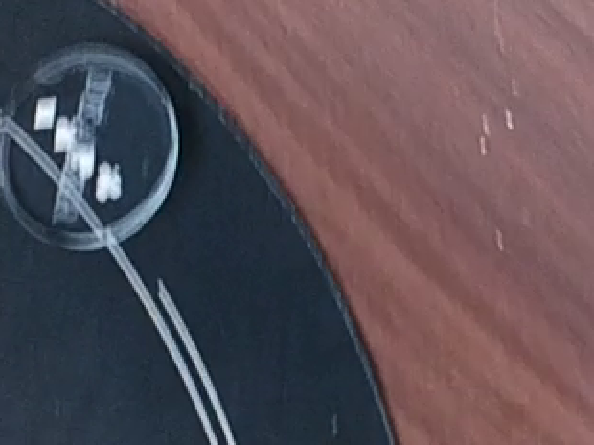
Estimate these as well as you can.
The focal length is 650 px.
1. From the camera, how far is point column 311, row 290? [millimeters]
194 millimeters
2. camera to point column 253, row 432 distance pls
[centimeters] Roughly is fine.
19 centimeters
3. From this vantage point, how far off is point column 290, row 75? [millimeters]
205 millimeters
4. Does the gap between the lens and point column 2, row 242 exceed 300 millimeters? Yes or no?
No
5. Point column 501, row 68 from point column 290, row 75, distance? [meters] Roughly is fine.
0.07 meters
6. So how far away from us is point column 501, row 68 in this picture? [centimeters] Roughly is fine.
21 centimeters
